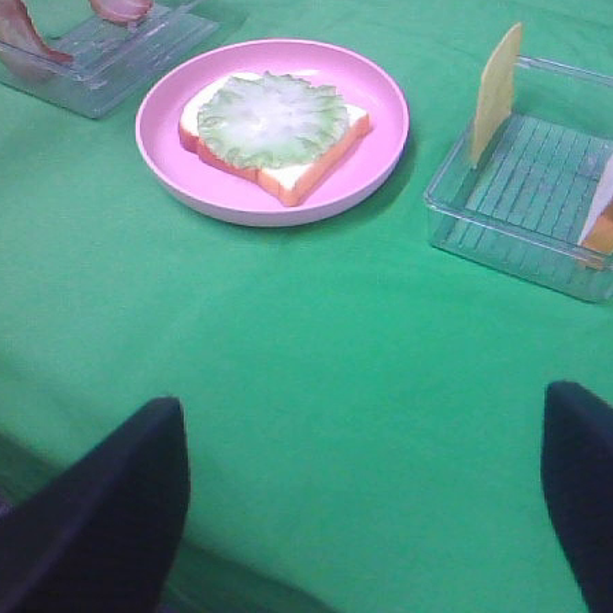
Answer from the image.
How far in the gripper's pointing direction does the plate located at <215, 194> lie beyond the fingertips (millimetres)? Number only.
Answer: 383
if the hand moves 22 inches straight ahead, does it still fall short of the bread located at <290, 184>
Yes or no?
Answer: no
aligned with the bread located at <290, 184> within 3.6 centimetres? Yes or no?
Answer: no
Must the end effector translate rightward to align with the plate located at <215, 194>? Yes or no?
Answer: no
